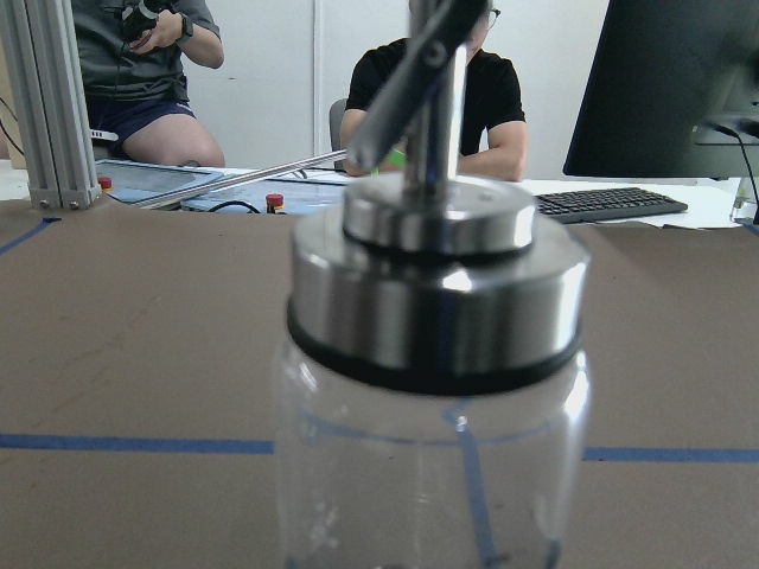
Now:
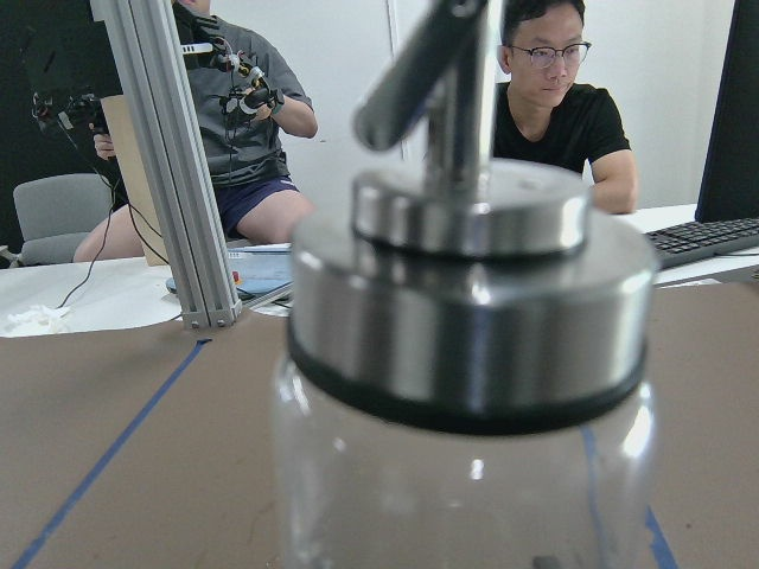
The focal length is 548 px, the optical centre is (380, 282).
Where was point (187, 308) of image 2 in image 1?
[37, 187]
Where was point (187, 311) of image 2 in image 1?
[36, 188]
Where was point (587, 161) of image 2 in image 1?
[485, 129]
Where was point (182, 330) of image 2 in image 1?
[29, 208]
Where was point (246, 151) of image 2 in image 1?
[141, 66]
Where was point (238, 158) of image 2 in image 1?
[132, 72]
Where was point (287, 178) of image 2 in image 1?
[185, 103]
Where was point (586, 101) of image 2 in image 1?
[490, 69]
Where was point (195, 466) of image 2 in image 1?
[13, 320]
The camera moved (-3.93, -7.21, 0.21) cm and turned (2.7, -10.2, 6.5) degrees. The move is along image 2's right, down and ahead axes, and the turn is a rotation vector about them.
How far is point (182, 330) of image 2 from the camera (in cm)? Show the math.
Same point in image 1: (29, 208)
Lens distortion: small
With the camera's turn undone = (29, 208) rotated by (-2.7, 10.2, -6.5) degrees = (150, 271)
Disparity in y = 271 - 330 = -59 px
Pixels from centre = 271 - 282 = -11 px
Depth = (focal length * move down - pixels from centre * move ahead) / disparity = (548 * (-7.21) - (-11) * 0.21) / (-59) = (-3951.08 - (-2.31)) / (-59) = -3948.77 / (-59) = 66.9 cm
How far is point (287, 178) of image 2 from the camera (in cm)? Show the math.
Same point in image 1: (185, 103)
Lens distortion: small
With the camera's turn undone = (185, 103) rotated by (-2.7, 10.2, -6.5) degrees = (275, 155)
Disparity in y = 155 - 178 = -23 px
Pixels from centre = 155 - 282 = -127 px
Depth = (focal length * move down - pixels from centre * move ahead) / disparity = (548 * (-7.21) - (-127) * 0.21) / (-23) = (-3951.08 - (-26.67)) / (-23) = -3924.41 / (-23) = 170.6 cm
